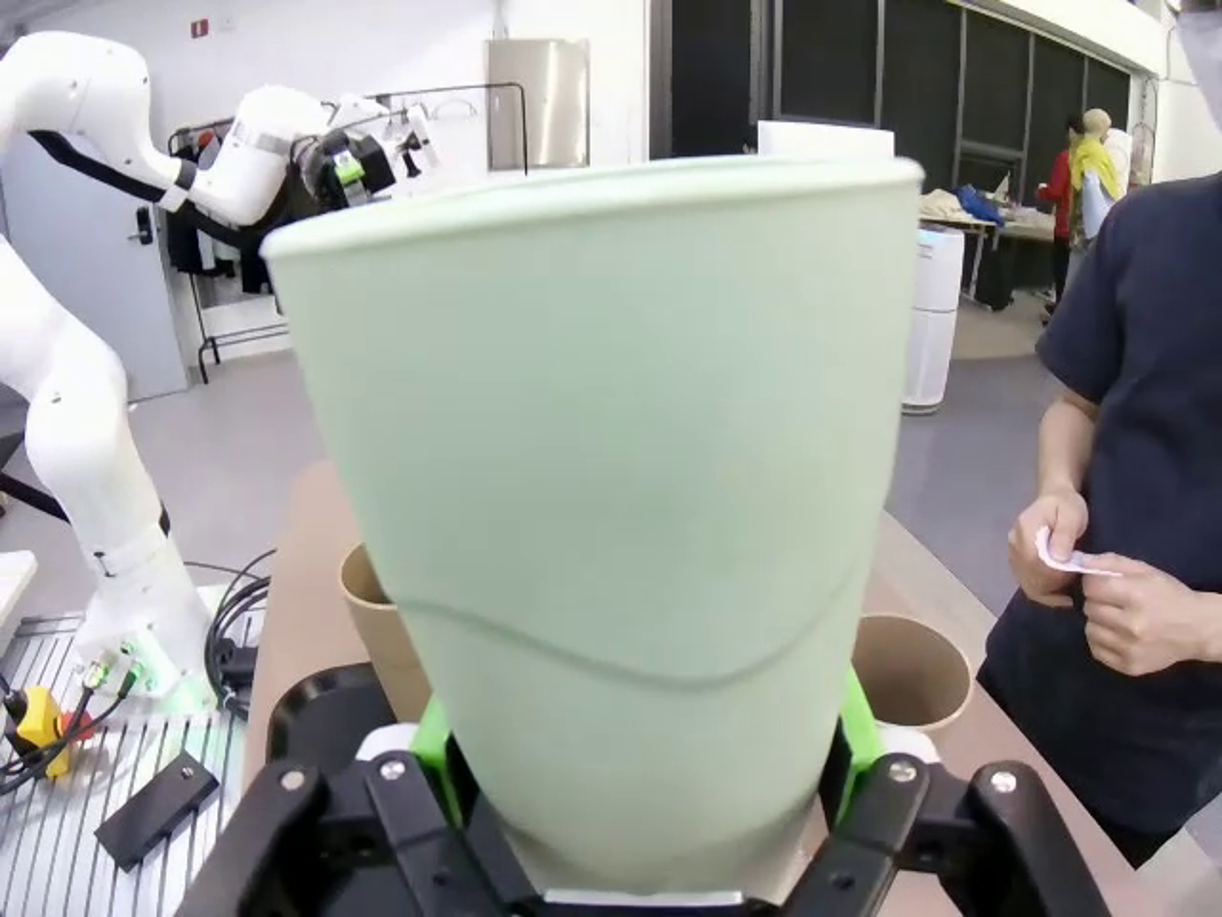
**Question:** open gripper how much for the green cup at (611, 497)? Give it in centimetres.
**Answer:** 6.4 cm.

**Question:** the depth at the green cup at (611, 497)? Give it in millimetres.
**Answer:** 64 mm.

